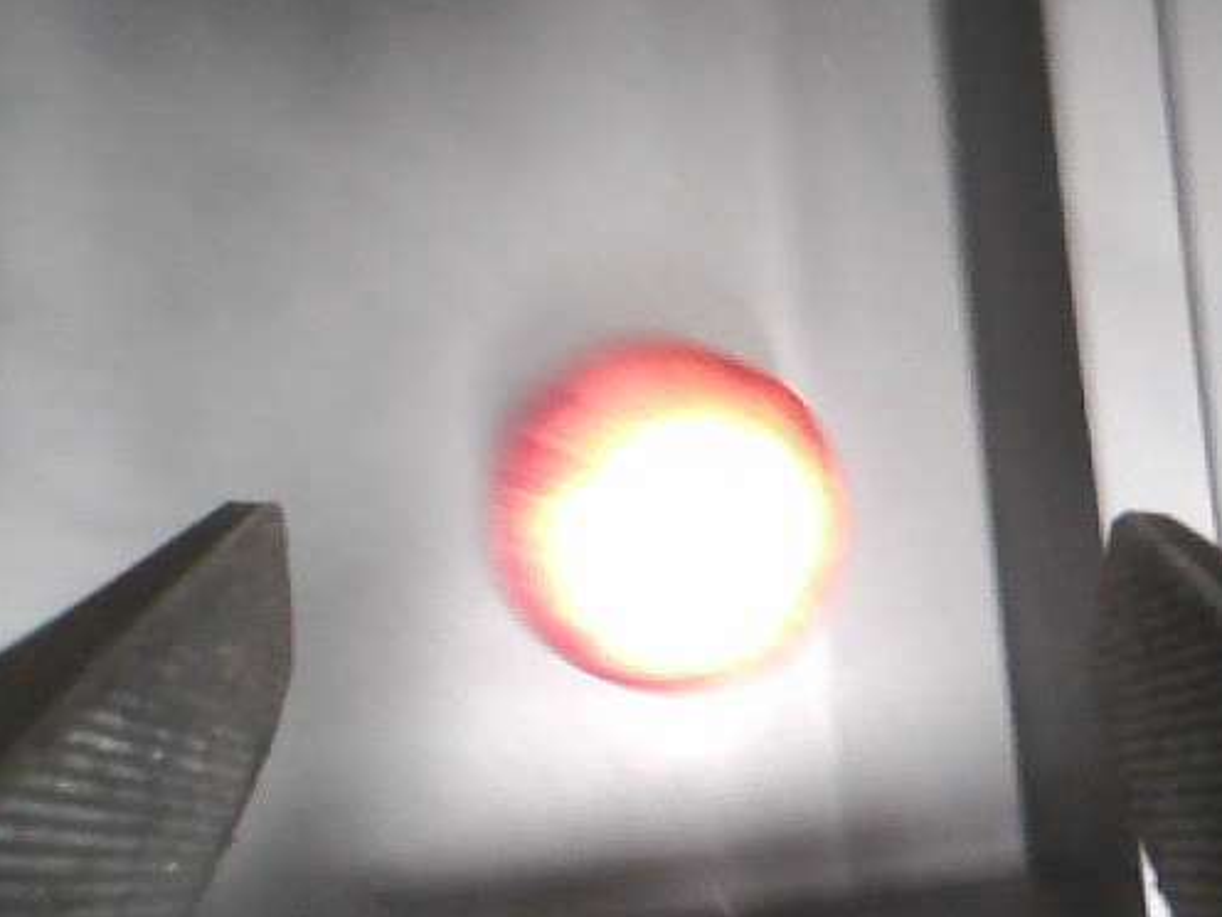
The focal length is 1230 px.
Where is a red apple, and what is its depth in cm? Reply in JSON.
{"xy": [668, 516], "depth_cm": 25.2}
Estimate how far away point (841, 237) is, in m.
0.324
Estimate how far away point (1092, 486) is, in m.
0.268
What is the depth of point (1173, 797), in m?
0.105
